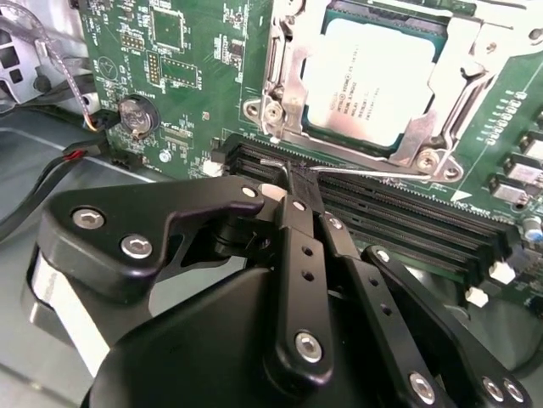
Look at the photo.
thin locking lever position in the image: [382, 174]
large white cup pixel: Not in this picture
